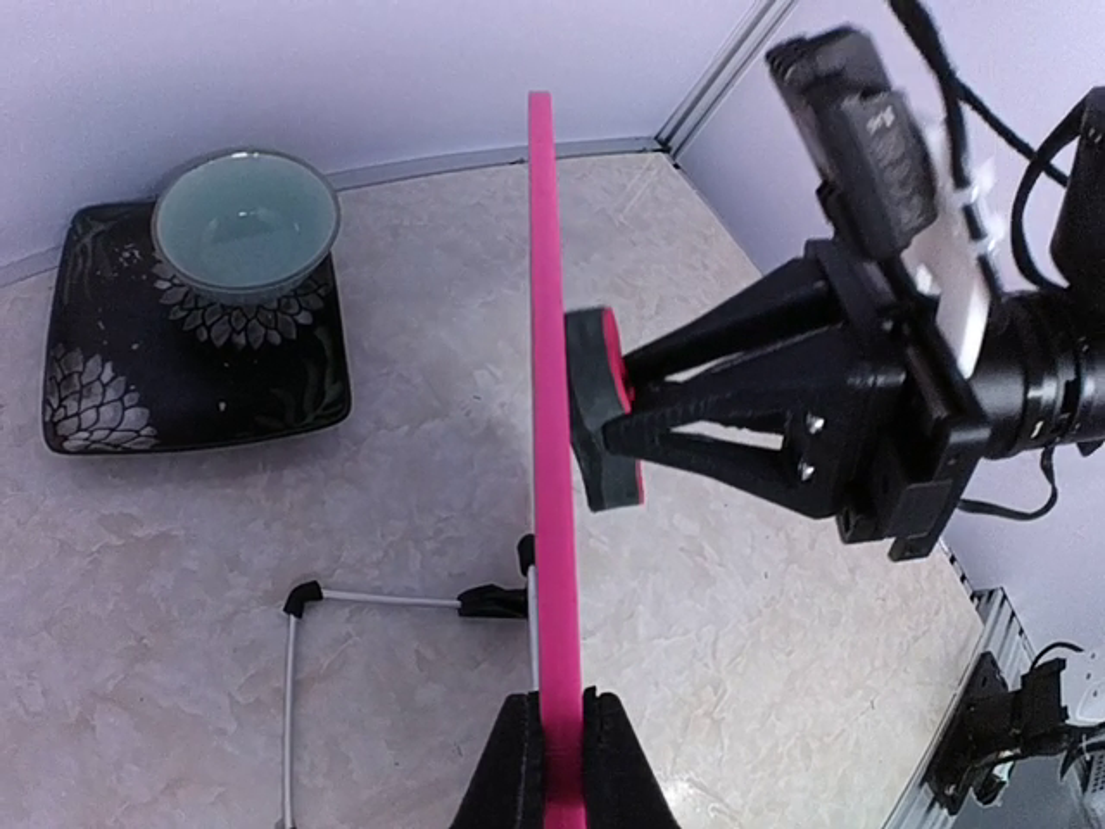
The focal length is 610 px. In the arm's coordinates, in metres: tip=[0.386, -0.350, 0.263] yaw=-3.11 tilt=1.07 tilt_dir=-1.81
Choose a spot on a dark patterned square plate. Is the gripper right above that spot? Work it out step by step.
Dark patterned square plate: at (156, 367)
Where the gripper would land: (363, 734)
Gap right in the picture ~ -0.158 m
Gap up in the picture ~ 0.192 m
Picture right, in the arm's axes = (cos(yaw), sin(yaw)) = (cos(-3.11), sin(-3.11)) = (-1.000, -0.032)
Picture up, in the arm's axes = (-sin(yaw), cos(yaw)) = (0.032, -1.000)
Move = gap right * picture right + gap up * picture up = -0.158 * (-1.000, -0.032) + 0.192 * (0.032, -1.000) = (0.164, -0.187) m
Target = tip + move = (0.386, -0.350) + (0.164, -0.187) = (0.550, -0.537) m
Length of the move = sqrt(0.164**2 + (-0.187)**2) = 0.249 m
Lined up (within 0.02 m)? 0.249 >= 0.02, so no
